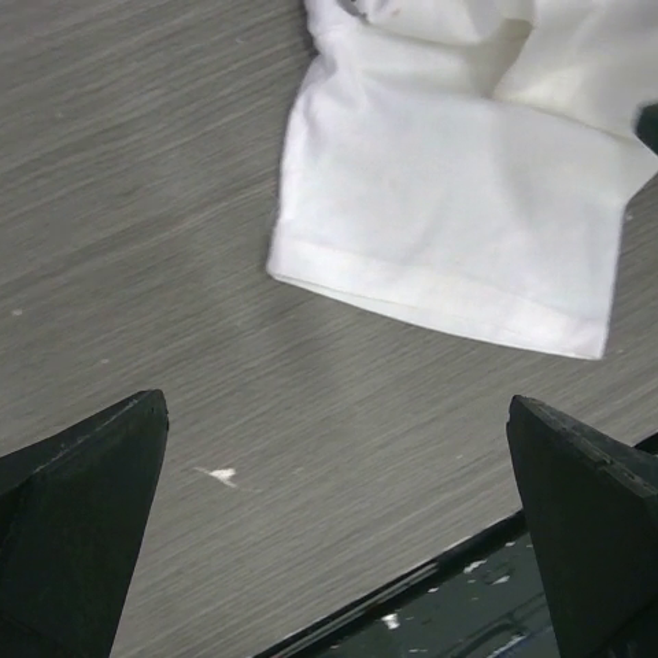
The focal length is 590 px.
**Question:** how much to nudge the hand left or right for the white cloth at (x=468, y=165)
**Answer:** My estimate is 6.9 centimetres right.

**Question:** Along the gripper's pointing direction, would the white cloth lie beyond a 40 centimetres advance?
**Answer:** No.

